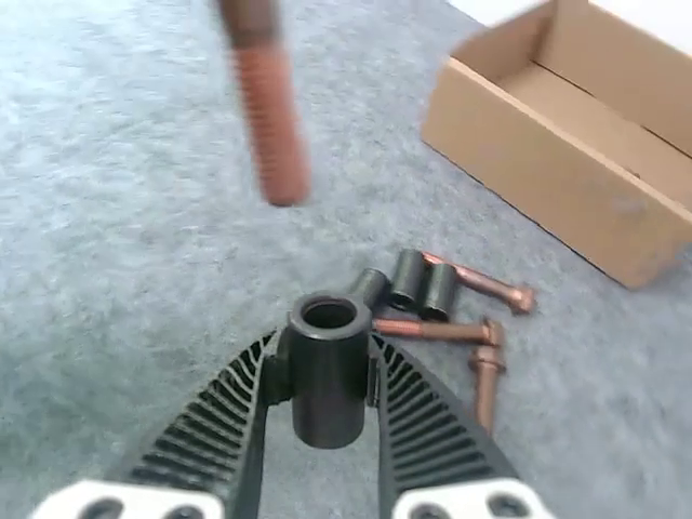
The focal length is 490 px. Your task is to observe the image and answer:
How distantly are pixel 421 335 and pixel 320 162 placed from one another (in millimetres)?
146

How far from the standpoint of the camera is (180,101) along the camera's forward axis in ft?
1.161

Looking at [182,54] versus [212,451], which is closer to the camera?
[212,451]

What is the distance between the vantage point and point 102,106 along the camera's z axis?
33.7 cm

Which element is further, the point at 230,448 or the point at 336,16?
the point at 336,16

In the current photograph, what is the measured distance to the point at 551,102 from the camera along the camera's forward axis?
43.2 cm

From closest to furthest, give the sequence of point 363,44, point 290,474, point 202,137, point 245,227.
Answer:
point 290,474 < point 245,227 < point 202,137 < point 363,44

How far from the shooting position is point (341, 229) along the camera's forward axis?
31.3 centimetres

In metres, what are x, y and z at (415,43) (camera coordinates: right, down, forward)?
(0.055, -0.200, 0.452)

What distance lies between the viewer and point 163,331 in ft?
0.837

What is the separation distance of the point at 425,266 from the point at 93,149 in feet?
0.737

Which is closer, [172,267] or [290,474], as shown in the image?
[290,474]

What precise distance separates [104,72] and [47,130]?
0.223 ft

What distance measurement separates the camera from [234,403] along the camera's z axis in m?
0.099

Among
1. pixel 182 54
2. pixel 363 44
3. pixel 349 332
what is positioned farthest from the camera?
pixel 363 44

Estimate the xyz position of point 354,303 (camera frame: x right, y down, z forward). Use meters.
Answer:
(-0.001, 0.011, 0.123)

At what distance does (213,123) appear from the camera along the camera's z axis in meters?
0.346

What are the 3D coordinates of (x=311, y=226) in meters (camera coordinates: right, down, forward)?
(-0.028, -0.021, 0.310)

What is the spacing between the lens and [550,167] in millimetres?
310

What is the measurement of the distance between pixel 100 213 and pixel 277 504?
0.630 ft

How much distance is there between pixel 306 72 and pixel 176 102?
10.7 centimetres

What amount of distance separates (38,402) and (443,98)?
29.9 centimetres

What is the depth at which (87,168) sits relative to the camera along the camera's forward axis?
30.5 cm
